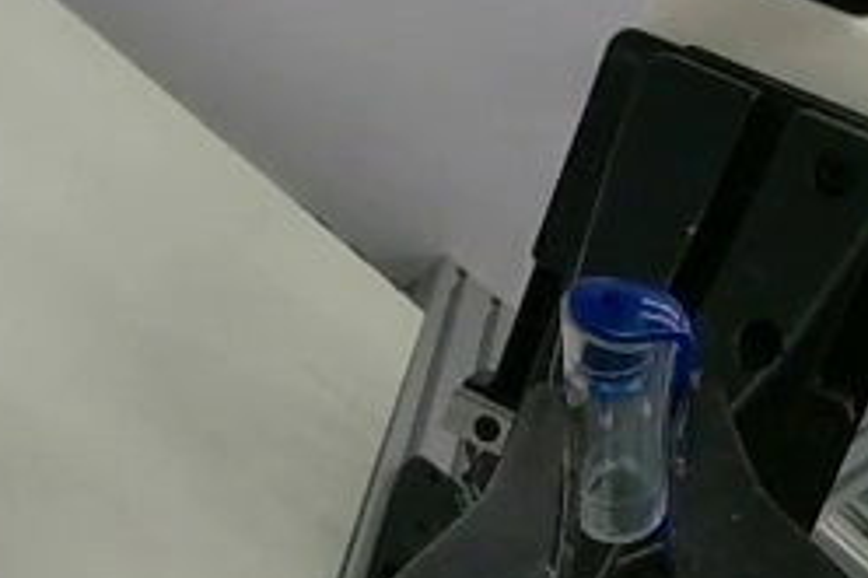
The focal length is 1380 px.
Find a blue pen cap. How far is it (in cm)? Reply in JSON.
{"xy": [621, 415], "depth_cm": 13.0}
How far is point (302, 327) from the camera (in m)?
0.72
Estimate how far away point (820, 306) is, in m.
0.24
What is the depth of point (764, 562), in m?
0.09
